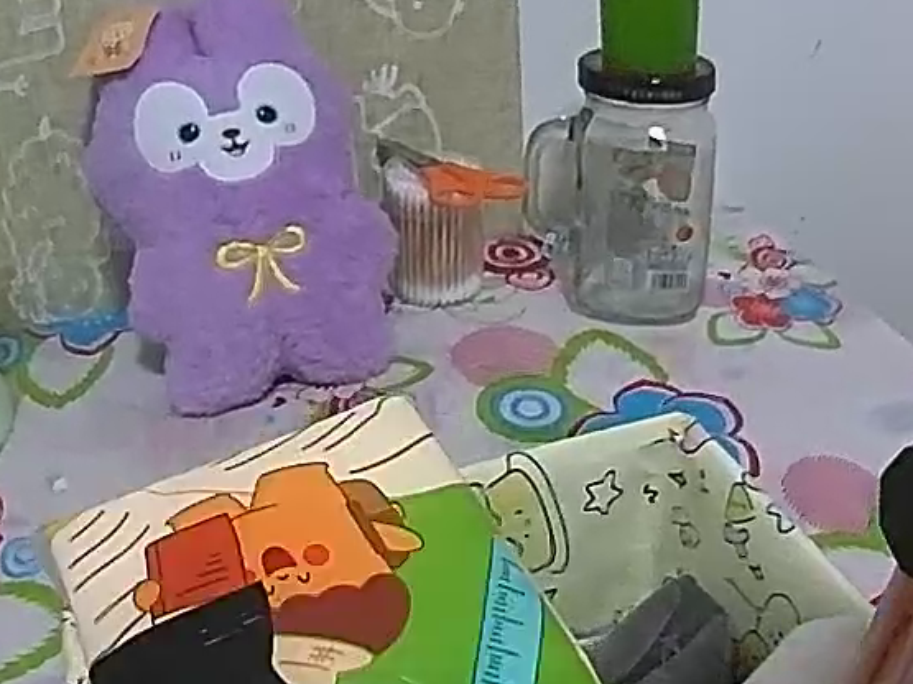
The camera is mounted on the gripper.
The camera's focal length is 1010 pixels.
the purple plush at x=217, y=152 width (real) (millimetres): 119
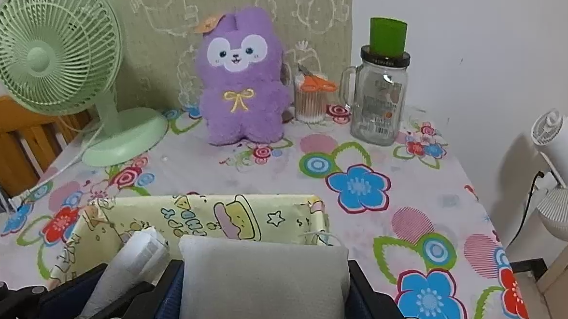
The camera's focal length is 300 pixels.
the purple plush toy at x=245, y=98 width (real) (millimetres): 116
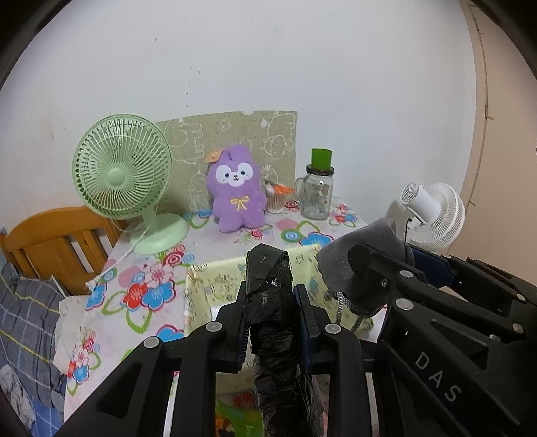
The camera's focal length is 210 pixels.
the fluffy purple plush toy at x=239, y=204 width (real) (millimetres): 122
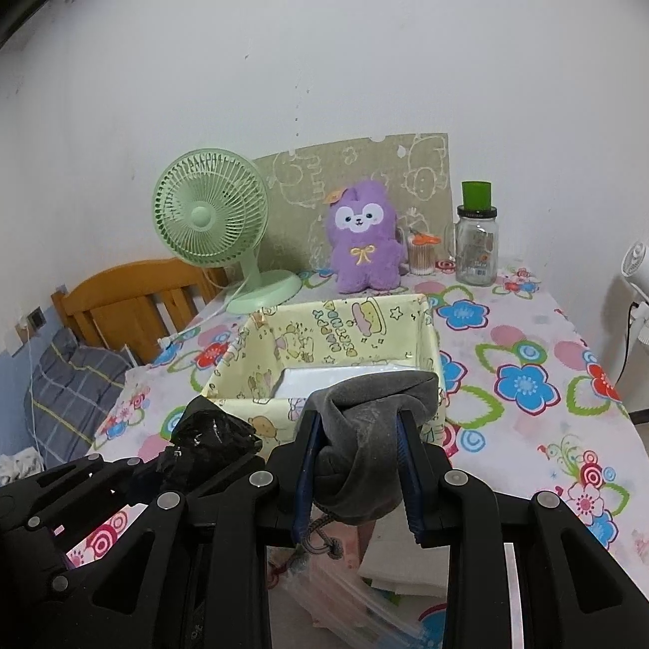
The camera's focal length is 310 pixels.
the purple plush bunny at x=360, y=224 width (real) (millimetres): 124
